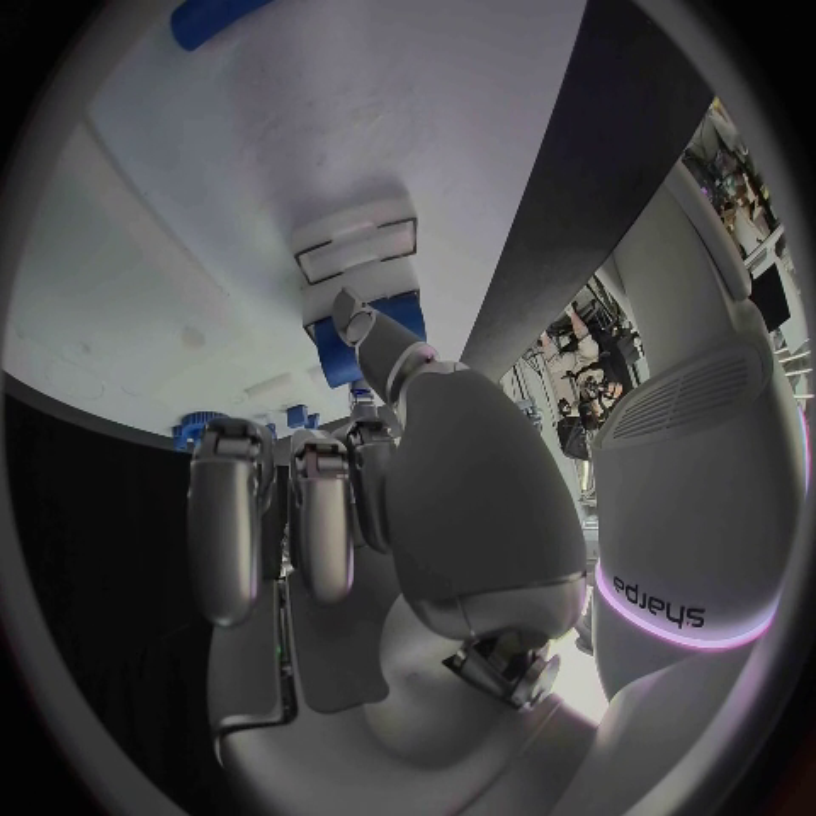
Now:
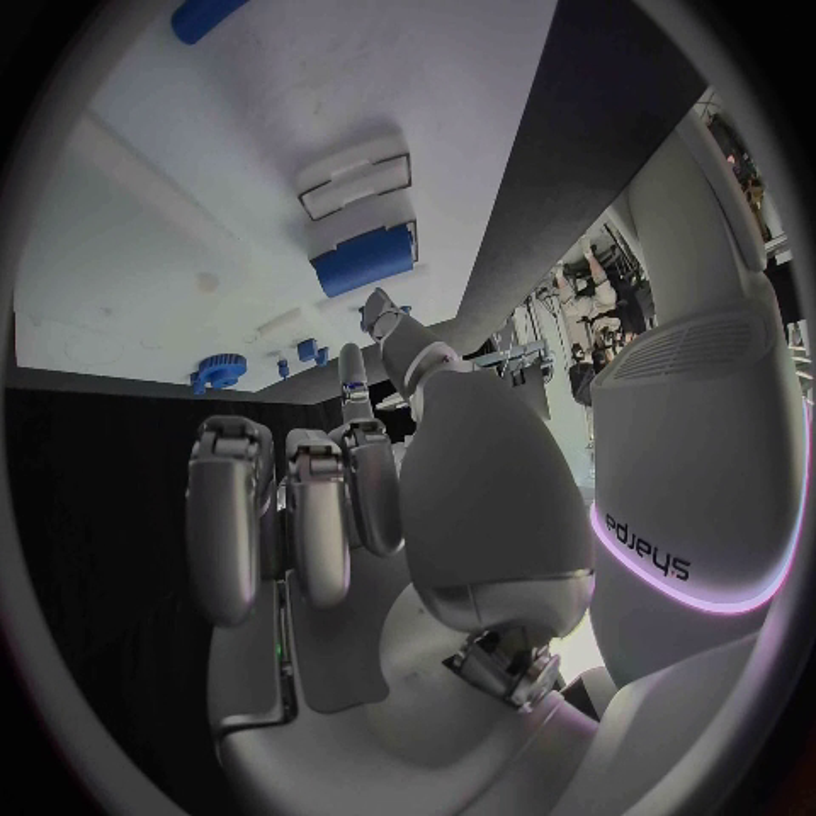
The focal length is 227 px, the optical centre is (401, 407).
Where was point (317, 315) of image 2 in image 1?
[308, 381]
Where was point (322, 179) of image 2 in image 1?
[322, 239]
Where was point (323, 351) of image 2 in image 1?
[314, 417]
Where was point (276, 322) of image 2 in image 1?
[265, 385]
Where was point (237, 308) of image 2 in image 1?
[224, 367]
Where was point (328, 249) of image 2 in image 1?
[324, 315]
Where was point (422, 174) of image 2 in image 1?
[426, 240]
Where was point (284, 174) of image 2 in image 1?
[281, 229]
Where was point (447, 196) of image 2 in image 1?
[449, 264]
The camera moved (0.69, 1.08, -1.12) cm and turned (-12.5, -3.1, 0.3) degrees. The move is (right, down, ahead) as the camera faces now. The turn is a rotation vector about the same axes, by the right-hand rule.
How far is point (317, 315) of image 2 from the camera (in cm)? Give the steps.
Same point in image 1: (308, 381)
Lens distortion: too large to triangulate
Depth ≈ 21.7 cm
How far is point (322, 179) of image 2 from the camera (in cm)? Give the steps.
Same point in image 1: (322, 239)
Lens distortion: too large to triangulate
Depth ≈ 8.4 cm
